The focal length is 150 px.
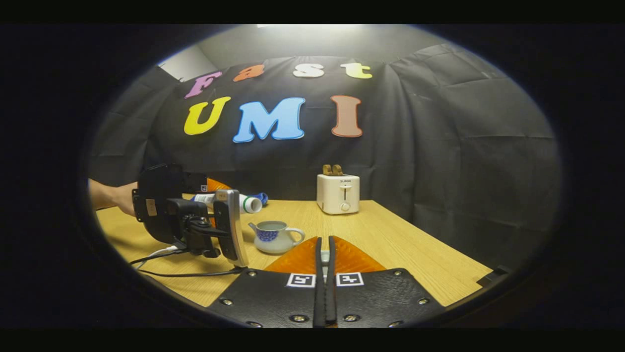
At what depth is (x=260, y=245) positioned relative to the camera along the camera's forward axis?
0.857 ft

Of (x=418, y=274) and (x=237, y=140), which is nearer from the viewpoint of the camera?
(x=418, y=274)

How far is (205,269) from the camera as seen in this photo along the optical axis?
0.153 metres

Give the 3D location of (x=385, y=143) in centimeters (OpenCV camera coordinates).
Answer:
(37.3, -19.6, 68.7)

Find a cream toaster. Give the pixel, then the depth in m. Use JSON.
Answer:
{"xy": [338, 193], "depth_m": 0.502}

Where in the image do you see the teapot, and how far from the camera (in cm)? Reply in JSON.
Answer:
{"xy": [274, 237], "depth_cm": 25.4}

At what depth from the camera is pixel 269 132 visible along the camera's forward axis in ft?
2.307

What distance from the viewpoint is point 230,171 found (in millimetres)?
723

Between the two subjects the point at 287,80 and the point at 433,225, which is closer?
the point at 433,225

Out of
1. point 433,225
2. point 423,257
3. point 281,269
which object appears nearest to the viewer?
point 281,269

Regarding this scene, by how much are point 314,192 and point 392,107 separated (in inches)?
27.63

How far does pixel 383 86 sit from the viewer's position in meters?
0.665

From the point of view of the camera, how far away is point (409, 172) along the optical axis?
637 millimetres

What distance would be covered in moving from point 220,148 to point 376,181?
0.864 meters

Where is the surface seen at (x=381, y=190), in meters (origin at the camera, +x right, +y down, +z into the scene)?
(0.358, 0.078, 0.715)

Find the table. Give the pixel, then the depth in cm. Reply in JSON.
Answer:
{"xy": [422, 250], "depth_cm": 21.7}

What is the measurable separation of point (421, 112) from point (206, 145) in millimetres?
1231

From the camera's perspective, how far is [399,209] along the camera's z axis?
66.0cm

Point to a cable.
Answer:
(185, 275)

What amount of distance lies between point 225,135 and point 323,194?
64.3 cm

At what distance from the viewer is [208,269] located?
15.6cm
